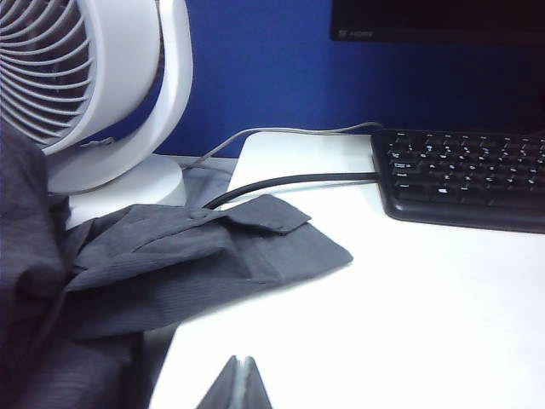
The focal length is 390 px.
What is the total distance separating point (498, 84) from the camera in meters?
0.49

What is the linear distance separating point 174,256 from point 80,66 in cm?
15.2

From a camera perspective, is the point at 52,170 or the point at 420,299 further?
the point at 52,170

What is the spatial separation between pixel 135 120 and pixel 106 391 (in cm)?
41.8

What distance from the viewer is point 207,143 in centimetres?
54.5

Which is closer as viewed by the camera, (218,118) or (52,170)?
(52,170)

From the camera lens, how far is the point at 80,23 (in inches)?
9.75

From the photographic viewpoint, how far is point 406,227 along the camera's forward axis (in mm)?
324

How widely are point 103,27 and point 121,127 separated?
1.008 feet

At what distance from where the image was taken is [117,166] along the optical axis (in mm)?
351

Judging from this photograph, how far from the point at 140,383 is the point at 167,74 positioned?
9.63 inches

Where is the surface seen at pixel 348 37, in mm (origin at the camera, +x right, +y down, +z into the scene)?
(64, -155, 358)

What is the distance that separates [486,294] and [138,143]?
30.3 centimetres

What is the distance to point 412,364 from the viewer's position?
21.0 cm

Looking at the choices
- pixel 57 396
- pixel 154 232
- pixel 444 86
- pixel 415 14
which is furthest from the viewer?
pixel 444 86

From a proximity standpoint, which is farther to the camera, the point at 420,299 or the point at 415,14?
the point at 415,14

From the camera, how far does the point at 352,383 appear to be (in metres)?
0.20

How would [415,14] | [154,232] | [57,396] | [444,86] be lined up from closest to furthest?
[57,396]
[154,232]
[415,14]
[444,86]

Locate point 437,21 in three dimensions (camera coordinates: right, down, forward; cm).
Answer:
(14.0, -16.4, 34.6)

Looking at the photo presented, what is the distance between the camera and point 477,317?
0.24 meters

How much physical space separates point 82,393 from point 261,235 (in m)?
0.15

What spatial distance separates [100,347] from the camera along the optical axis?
0.19 m

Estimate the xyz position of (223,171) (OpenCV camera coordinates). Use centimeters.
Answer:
(-7.5, -4.5, 51.6)
